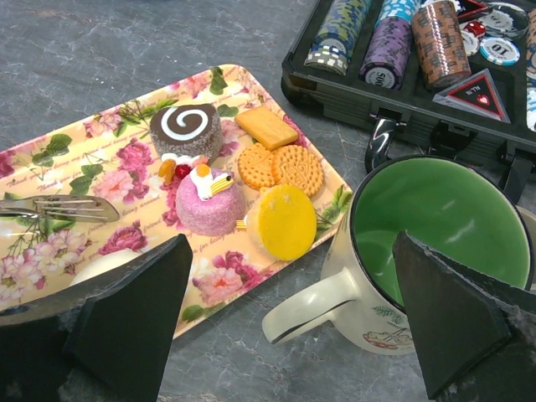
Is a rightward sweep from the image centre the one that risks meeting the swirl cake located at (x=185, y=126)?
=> No.
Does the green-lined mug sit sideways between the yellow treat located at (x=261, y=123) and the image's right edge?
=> Yes.
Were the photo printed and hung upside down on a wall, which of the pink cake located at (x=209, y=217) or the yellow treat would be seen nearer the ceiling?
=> The pink cake.
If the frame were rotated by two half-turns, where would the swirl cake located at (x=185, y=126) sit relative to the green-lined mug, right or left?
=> Left.
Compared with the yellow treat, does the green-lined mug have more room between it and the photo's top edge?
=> Yes.
